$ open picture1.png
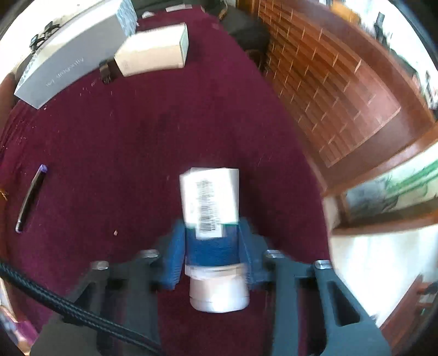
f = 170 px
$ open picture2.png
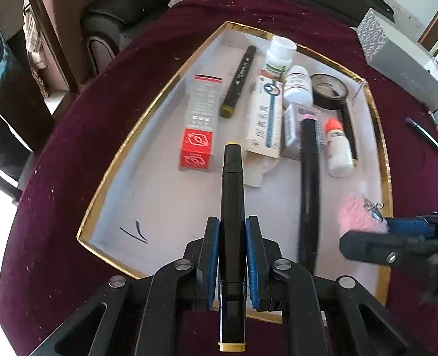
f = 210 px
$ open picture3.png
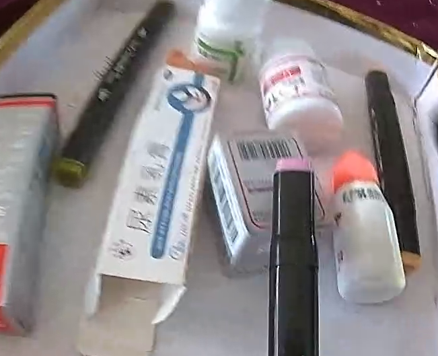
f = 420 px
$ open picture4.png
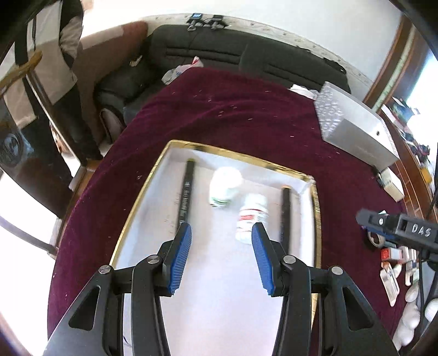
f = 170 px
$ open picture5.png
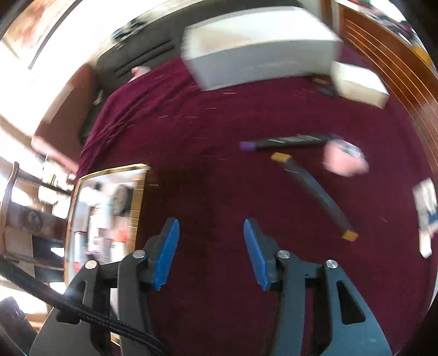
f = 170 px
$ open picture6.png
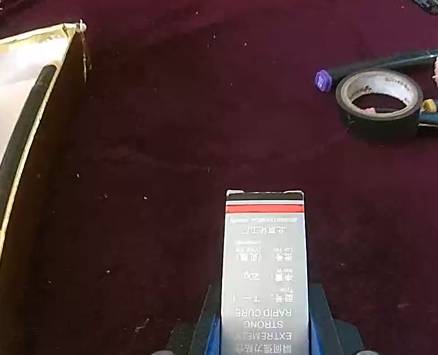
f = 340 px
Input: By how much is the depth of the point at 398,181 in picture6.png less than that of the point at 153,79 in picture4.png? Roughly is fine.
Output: 85 cm
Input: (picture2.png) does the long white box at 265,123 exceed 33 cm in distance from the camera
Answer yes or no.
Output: no
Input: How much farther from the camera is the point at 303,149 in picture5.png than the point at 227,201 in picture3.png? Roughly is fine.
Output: 8 cm
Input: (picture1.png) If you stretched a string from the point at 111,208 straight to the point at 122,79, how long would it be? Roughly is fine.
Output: 21 cm
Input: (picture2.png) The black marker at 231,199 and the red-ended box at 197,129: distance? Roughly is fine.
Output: 7 cm
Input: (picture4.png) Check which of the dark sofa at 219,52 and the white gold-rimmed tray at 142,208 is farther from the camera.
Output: the dark sofa
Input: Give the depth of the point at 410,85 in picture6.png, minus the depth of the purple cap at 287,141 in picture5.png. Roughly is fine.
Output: -3 cm
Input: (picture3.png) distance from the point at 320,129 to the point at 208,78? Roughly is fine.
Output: 6 cm
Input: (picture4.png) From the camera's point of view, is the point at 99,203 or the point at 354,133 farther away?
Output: the point at 354,133
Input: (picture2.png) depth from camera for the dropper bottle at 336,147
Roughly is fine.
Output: 19 cm
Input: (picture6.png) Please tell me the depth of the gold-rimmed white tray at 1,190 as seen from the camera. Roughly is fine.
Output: 17 cm
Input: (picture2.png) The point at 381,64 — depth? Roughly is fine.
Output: 33 cm
